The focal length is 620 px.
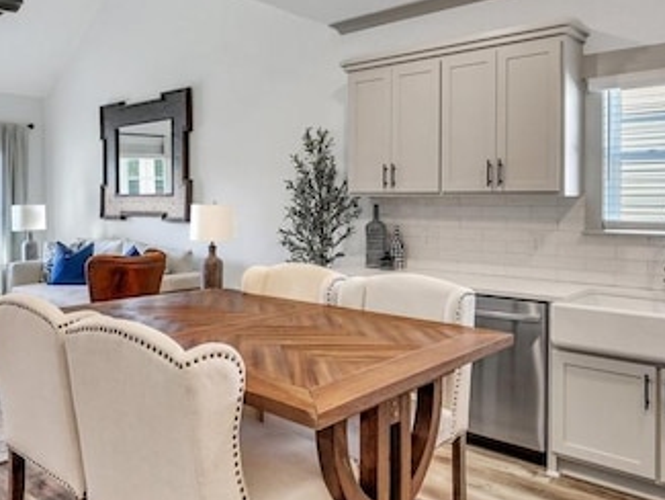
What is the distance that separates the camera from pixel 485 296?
346 centimetres

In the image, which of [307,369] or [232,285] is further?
[232,285]

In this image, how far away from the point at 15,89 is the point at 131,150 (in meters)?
2.23

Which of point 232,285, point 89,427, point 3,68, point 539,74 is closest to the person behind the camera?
point 89,427

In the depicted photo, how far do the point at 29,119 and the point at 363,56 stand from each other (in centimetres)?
542

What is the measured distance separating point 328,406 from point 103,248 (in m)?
5.46

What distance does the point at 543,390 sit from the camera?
3361mm

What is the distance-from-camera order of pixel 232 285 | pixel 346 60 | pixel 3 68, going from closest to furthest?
1. pixel 346 60
2. pixel 232 285
3. pixel 3 68

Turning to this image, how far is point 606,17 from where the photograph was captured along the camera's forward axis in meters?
3.63

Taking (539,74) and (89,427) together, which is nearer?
(89,427)

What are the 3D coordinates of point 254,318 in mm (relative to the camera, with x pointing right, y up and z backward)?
(-311, -260, -2398)

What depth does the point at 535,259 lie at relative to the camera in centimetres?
394

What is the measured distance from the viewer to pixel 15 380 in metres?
1.90

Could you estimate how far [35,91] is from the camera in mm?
7498

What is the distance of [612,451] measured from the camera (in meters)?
3.17

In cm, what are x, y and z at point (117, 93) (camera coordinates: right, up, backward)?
(-240, 175, -658)

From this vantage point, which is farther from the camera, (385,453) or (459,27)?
(459,27)

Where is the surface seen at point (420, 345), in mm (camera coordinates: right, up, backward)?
(263, -295, -2055)

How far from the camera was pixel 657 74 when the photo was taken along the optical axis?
11.5 feet

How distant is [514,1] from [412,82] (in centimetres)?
77

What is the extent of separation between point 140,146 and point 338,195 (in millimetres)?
2794

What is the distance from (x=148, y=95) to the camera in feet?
20.5

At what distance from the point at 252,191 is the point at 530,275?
2.44 m
